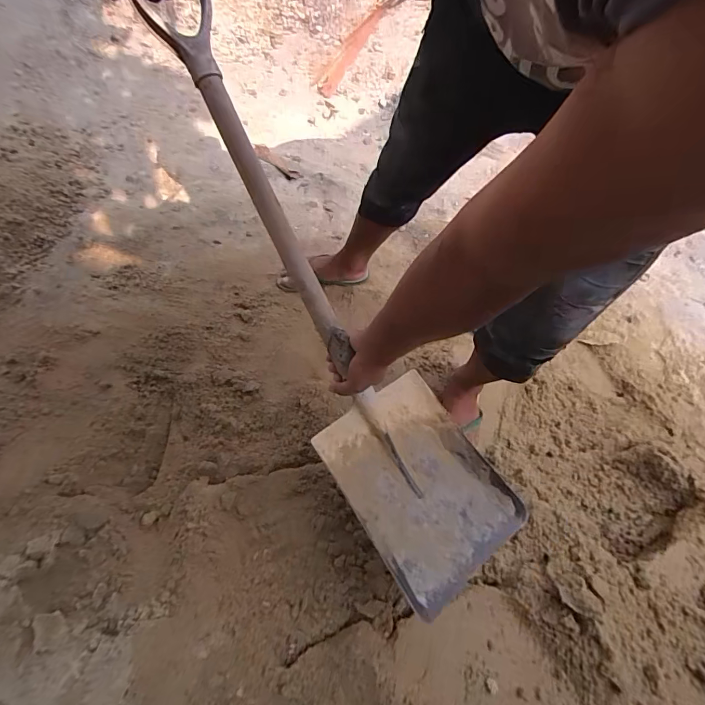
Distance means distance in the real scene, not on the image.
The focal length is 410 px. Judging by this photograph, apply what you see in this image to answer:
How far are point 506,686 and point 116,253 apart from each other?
1314mm

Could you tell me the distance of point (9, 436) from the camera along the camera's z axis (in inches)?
33.26

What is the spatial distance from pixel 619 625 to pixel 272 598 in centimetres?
57.0

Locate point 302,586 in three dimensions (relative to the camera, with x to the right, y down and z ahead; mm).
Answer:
(-90, 407, 735)

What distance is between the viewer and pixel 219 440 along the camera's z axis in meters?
0.890

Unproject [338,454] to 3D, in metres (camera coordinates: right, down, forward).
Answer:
(-0.025, 0.158, 0.652)

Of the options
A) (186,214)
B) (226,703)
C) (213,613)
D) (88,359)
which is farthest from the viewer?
(186,214)

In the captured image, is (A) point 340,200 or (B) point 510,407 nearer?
(B) point 510,407

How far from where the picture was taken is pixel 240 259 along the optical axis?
1.182 meters

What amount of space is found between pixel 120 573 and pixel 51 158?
131.1 centimetres

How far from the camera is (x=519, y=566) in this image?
0.771 m

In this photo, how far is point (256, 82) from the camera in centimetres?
153.4

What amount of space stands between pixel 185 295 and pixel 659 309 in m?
1.381

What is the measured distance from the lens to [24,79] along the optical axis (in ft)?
5.084

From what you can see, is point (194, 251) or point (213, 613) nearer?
point (213, 613)

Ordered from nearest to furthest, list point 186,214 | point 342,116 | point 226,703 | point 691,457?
point 226,703
point 691,457
point 186,214
point 342,116

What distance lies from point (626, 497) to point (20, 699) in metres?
1.152

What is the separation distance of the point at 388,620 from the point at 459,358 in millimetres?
626

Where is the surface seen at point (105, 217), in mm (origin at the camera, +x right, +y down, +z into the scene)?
(-764, -416, 1208)

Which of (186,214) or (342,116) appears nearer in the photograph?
(186,214)

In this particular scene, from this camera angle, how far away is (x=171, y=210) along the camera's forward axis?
4.089 feet

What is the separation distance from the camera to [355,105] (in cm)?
151.8

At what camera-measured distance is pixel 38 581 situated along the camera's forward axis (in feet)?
2.159
